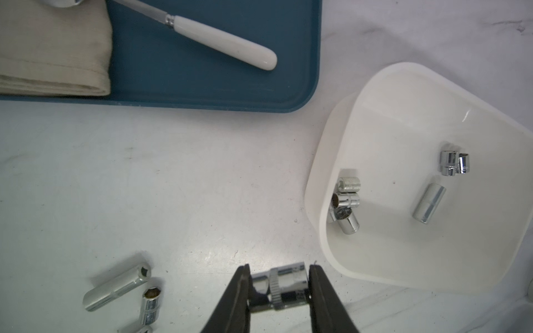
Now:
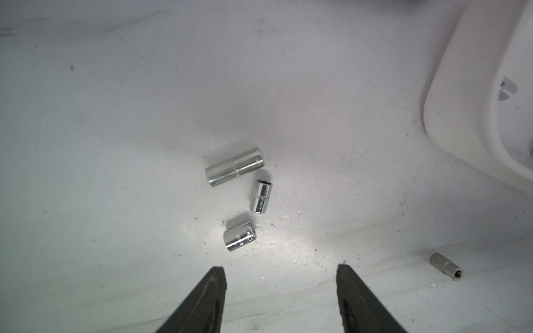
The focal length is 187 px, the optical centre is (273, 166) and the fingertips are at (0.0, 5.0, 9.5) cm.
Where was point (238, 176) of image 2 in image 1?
[117, 296]
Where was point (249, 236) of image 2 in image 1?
out of view
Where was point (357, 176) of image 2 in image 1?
[252, 264]
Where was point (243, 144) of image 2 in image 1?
[127, 259]
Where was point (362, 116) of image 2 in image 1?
[248, 213]
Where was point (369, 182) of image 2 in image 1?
[265, 267]
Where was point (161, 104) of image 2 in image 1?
[30, 241]
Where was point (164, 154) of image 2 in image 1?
[40, 285]
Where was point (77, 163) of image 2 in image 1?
out of view
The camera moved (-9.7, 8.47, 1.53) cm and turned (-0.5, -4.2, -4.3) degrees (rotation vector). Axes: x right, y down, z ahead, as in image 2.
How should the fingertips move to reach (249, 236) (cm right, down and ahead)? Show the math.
Match in image 1: out of view, so can't triangulate
Depth ≈ 16.3 cm
Right of the camera ≈ -2.0 cm
Down from the camera ≈ 5.7 cm
Offset = (right, down, depth) - fingertips = (-2.0, 5.7, 16.3) - (0.0, 5.0, 9.5) = (-2.0, 0.7, 6.8) cm
Between the fingers? no
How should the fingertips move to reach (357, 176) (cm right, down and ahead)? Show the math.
Match in image 1: (252, 264)
Lens distortion: small
Without the rotation = (252, 264) rotated by (0.5, 4.2, 4.3) degrees = (259, 260)
Disparity in x = 259 - 357 = -98 px
Pixels from centre = 259 - 273 = -14 px
Depth = (focal length × move right - pixels from centre × move ahead) / disparity = (187 × (-9.7) - (-14) × 1.53) / (-98) = (-1813.9 - (-21.42)) / (-98) = -1792.48 / (-98) = 18.3 cm
Right of the camera = (x - centre x) × depth / focal length = (357 - 273) × 18.3 / 187 = 8.2 cm
Down from the camera = (y - centre y) × depth / focal length = (176 - 166) × 18.3 / 187 = 1.0 cm
Offset = (right, down, depth) - fingertips = (8.2, 1.0, 18.3) - (0.0, 5.0, 9.5) = (8.2, -4.0, 8.8) cm
Between the fingers? no
